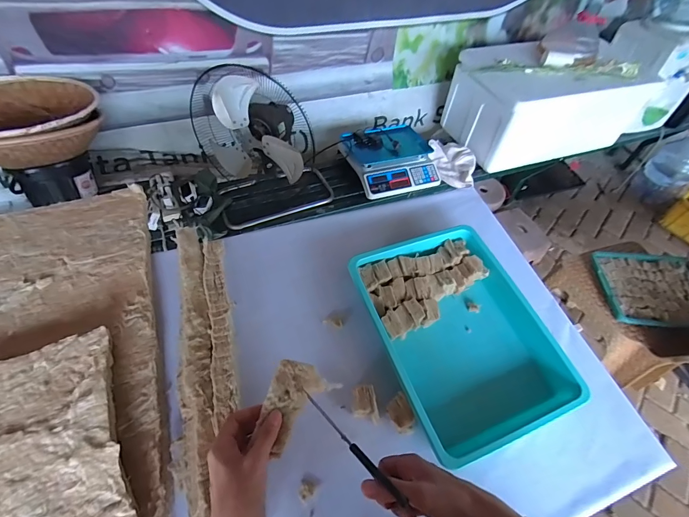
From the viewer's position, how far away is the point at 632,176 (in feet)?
6.58

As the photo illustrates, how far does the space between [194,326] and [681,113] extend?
7.472 ft

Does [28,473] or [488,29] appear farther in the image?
[488,29]

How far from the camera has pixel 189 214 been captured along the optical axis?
3.907 ft

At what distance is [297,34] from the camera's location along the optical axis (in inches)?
52.07

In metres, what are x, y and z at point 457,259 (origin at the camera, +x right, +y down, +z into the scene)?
(0.206, 0.002, 0.650)

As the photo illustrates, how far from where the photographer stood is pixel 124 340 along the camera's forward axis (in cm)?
52.6

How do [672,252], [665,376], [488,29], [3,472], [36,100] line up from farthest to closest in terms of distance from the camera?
[672,252], [488,29], [665,376], [36,100], [3,472]

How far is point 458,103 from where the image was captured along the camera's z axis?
1.50 metres

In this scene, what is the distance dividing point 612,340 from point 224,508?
4.025ft

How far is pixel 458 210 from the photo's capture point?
74.2 cm

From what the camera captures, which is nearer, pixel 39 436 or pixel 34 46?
pixel 39 436

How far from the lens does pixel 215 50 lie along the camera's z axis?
1.26 meters

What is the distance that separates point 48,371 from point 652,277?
1.54m

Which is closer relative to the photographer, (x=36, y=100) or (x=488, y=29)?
(x=36, y=100)

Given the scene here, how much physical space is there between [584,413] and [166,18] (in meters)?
1.53

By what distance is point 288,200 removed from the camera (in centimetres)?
129.8

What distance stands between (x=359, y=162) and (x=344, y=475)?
1078mm

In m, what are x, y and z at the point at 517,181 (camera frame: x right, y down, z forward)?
(0.879, -0.393, 1.802)

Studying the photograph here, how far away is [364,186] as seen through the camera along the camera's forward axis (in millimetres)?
1295

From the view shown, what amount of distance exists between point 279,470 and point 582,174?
227.1 centimetres

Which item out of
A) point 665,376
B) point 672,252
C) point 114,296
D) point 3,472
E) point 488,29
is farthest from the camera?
point 672,252

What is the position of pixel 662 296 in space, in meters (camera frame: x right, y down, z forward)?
(0.985, 0.116, 1.108)
